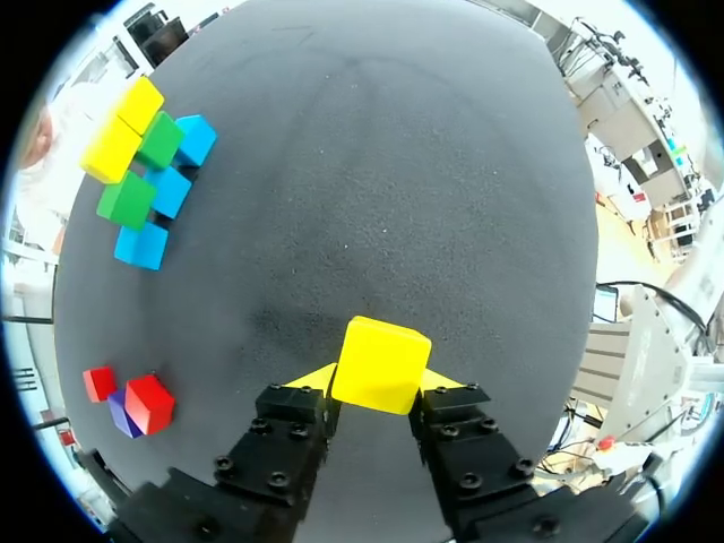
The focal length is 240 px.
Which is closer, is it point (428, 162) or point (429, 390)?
point (429, 390)

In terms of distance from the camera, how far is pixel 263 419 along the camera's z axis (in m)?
0.060

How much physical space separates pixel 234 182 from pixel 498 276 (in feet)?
0.593

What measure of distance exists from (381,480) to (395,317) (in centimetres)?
11.1

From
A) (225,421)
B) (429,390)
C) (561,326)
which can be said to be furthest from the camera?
(561,326)

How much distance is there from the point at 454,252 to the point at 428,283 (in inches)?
0.96

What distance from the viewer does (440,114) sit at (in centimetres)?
14.6

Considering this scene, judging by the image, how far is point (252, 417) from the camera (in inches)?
4.45

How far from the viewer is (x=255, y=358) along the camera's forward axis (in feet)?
0.389

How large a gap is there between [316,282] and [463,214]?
9.6 centimetres

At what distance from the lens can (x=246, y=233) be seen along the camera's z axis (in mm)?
127

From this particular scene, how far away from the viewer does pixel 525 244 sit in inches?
5.40

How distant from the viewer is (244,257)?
0.125 m

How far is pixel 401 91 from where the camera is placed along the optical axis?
5.79 inches

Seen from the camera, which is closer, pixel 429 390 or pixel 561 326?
pixel 429 390

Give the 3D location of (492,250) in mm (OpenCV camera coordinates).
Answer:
(75, -16, 135)

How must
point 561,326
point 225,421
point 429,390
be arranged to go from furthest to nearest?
point 561,326 > point 225,421 > point 429,390

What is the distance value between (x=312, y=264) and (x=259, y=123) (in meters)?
0.120

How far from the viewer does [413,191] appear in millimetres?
136

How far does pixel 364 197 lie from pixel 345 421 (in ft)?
0.427

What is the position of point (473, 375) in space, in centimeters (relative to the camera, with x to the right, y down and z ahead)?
(6.0, 5.9, 12.5)

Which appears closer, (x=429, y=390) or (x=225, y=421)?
(x=429, y=390)

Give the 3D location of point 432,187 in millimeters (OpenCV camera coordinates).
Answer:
(37, -55, 137)
